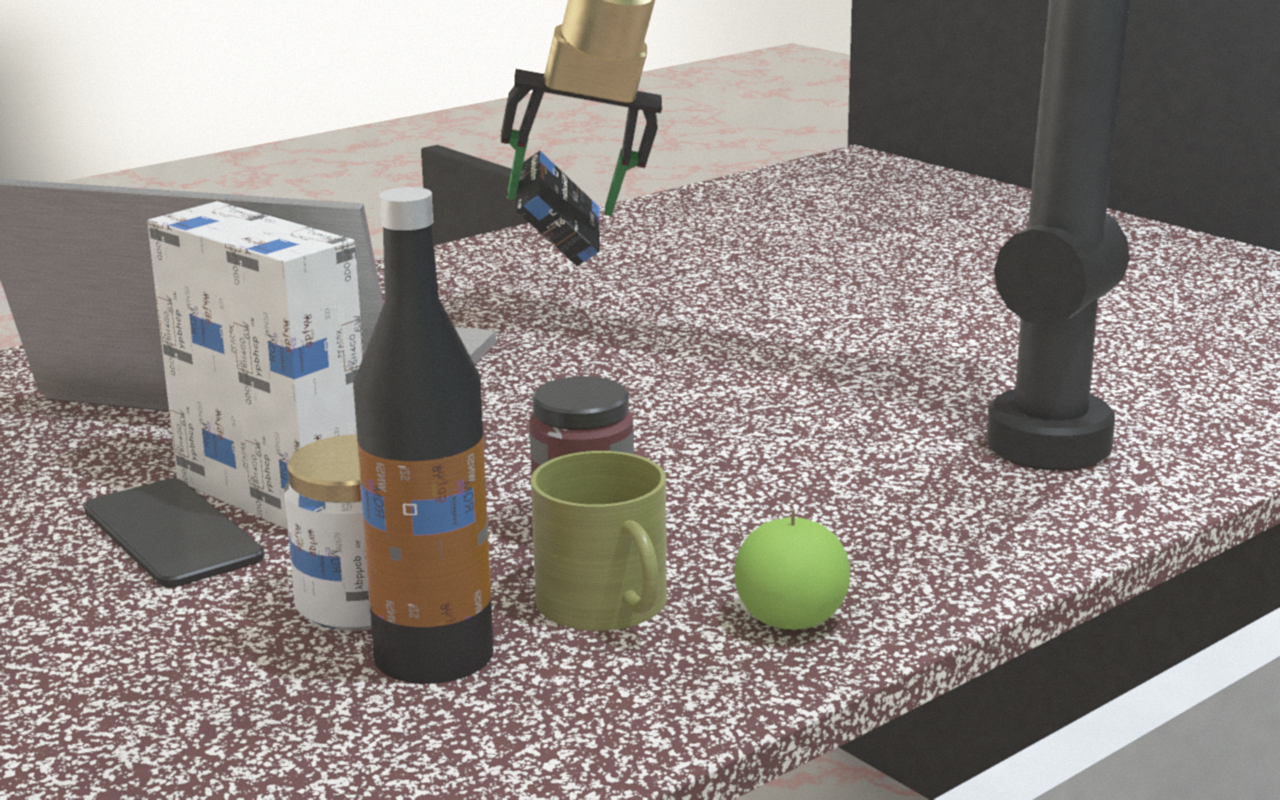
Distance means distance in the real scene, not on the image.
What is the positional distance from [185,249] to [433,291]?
0.325 meters

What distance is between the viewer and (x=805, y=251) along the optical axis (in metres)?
1.962

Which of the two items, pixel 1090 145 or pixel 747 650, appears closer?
pixel 747 650

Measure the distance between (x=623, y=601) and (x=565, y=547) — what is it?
5.2cm

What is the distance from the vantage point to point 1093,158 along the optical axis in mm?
1362

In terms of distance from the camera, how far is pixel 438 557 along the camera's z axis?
1124 millimetres

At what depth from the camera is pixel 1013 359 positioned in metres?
1.661

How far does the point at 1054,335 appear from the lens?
4.643ft

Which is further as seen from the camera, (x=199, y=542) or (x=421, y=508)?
(x=199, y=542)

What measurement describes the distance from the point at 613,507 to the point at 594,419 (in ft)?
0.379

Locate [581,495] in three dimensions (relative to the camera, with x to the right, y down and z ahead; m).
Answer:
(-0.040, 0.065, 1.269)

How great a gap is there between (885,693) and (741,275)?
80.3 cm

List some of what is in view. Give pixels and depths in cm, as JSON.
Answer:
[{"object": "phone", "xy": [173, 532], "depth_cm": 133.9}, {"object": "box", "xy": [558, 209], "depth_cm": 167.3}]

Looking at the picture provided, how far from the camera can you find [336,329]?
1316mm

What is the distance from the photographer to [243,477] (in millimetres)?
1377

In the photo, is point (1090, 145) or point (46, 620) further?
point (1090, 145)

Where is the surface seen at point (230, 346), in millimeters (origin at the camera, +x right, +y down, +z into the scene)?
(-292, -38, 1338)

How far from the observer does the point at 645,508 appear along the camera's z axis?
1.195m
